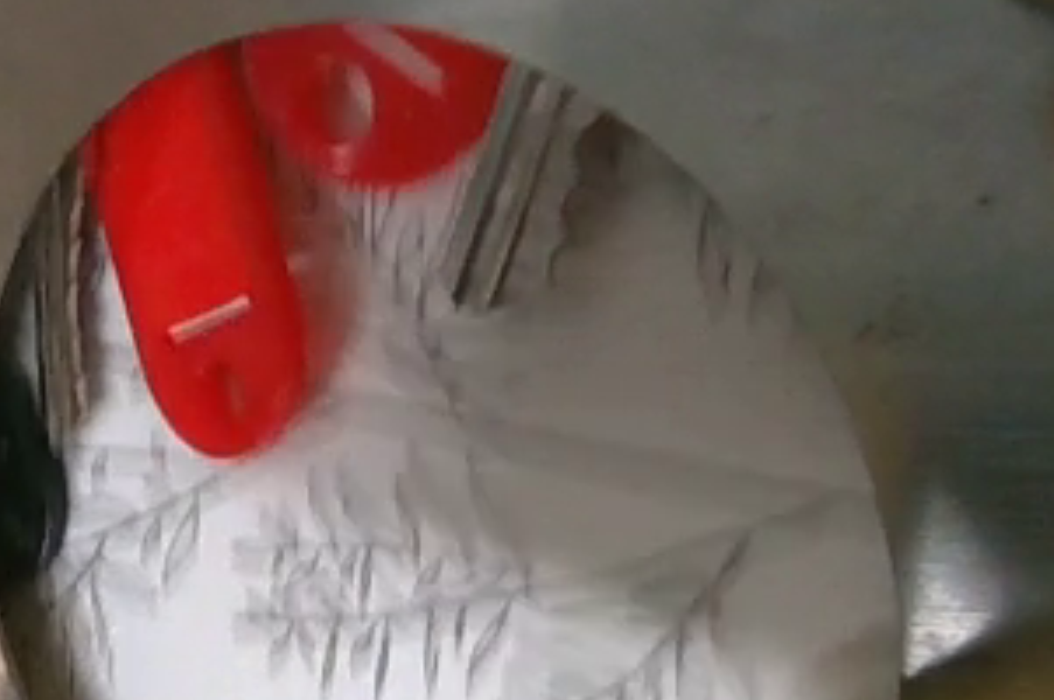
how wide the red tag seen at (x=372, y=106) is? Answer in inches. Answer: About 0.5 inches, judging by the image.
